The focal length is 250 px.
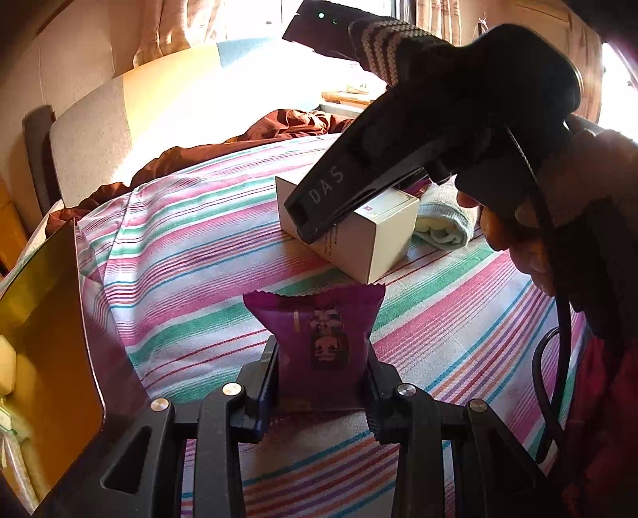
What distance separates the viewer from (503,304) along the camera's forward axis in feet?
0.47

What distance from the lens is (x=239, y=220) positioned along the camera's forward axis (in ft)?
0.72

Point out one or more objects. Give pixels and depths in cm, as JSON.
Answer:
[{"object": "striped bedsheet", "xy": [191, 247], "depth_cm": 19.3}, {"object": "white carton", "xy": [370, 247], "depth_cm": 13.8}, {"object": "purple snack packet", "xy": [319, 342], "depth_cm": 8.6}]

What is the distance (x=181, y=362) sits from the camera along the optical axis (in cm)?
12.0

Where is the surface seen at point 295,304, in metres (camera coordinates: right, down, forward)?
(-0.008, 0.010, 0.091)

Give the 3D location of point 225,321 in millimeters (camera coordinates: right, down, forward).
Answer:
(-56, 26, 141)

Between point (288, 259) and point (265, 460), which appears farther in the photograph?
point (288, 259)

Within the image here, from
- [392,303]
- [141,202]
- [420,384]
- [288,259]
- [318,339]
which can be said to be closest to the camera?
[318,339]

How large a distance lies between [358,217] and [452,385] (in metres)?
0.11

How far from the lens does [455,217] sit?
160mm

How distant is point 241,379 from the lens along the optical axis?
8.1cm

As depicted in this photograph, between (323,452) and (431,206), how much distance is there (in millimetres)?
180

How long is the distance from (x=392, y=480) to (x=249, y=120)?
39.61 inches

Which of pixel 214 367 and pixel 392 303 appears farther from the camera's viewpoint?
pixel 392 303

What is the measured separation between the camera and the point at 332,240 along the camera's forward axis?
160mm

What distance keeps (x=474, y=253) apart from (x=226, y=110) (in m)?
0.91

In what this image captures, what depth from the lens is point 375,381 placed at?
0.264 ft

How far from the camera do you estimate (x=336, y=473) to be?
3.28 inches
